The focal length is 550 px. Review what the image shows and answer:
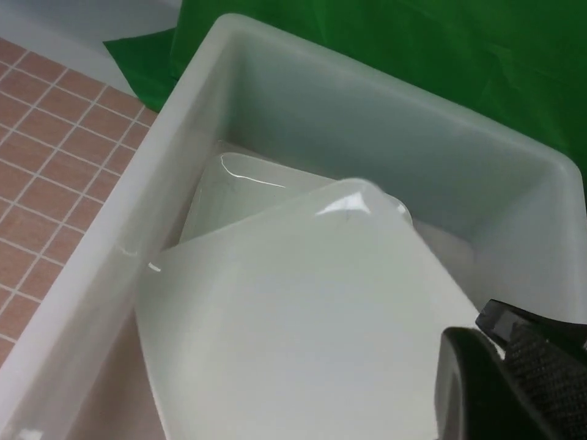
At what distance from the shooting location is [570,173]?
22.49 inches

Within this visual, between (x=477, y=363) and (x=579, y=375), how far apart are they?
0.056 feet

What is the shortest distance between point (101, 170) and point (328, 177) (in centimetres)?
25.6

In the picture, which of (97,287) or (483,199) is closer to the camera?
(97,287)

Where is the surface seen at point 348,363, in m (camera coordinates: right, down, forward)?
(0.047, 0.123, 0.472)

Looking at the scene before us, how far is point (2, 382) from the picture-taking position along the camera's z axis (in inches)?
11.99

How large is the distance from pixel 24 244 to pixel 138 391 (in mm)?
183

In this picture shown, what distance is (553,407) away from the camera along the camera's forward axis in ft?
0.323

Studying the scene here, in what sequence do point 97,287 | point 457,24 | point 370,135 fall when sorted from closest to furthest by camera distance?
point 97,287 < point 457,24 < point 370,135

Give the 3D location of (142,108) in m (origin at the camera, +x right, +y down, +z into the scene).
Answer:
(-0.179, -0.132, 0.656)

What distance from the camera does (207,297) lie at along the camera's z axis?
0.493m

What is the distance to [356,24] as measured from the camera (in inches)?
22.15

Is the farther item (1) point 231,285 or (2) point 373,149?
(2) point 373,149

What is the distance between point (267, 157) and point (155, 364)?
29.6 cm

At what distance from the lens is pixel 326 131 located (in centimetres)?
61.0

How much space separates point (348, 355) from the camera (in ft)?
1.558

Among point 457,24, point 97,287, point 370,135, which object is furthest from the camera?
point 370,135

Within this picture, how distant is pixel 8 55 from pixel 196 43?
217mm

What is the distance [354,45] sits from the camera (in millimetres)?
580

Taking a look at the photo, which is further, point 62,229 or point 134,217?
point 62,229

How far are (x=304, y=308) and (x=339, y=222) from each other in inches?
3.77

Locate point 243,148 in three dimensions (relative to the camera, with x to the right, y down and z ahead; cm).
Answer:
(-6.0, -8.5, 65.5)

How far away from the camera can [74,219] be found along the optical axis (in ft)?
1.792
